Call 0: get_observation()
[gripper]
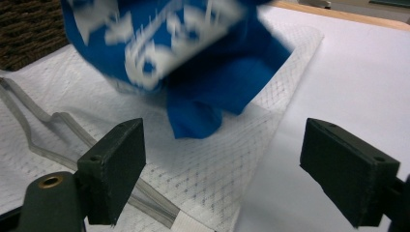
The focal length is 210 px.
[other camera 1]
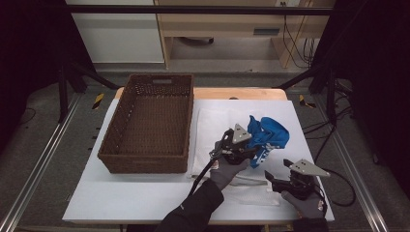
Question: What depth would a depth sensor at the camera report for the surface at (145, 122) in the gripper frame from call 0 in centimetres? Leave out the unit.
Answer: 19.0

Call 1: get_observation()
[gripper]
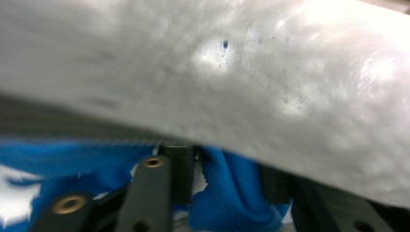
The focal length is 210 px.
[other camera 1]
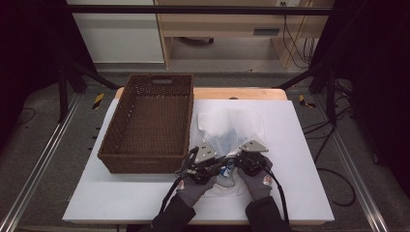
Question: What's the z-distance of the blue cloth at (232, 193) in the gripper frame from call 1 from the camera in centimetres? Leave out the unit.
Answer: 8.4

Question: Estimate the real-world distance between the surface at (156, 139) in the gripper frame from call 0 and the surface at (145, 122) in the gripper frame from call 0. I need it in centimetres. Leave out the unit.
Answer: 2.3

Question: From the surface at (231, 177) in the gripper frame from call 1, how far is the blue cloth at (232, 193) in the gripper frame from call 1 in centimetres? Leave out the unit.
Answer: 0.7

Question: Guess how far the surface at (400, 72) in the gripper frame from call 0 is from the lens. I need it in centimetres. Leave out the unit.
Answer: 23.9

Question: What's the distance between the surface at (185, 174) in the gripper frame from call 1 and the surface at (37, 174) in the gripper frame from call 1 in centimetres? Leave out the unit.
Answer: 6.3

